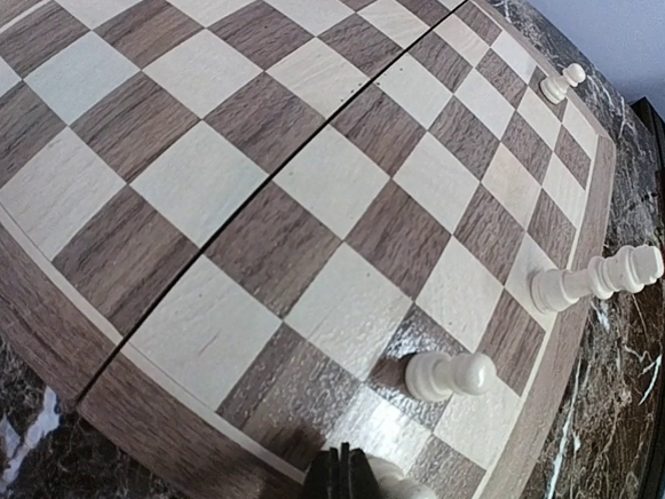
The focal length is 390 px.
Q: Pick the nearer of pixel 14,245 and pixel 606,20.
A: Of pixel 14,245 and pixel 606,20, the camera is closer to pixel 14,245.
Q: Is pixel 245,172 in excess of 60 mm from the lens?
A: Yes.
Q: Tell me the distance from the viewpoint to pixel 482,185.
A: The z-distance from the camera to pixel 482,185 is 149 mm.
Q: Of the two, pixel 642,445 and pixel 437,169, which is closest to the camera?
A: From the camera's viewpoint, the closer of pixel 642,445 and pixel 437,169 is pixel 437,169.
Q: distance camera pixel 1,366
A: Pixel 1,366 appears at a camera distance of 91 mm.
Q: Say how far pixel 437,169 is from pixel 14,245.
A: Going straight from pixel 437,169 to pixel 14,245 covers 142 mm.
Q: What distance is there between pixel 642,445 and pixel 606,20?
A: The real-world distance between pixel 642,445 and pixel 606,20 is approximately 426 mm.
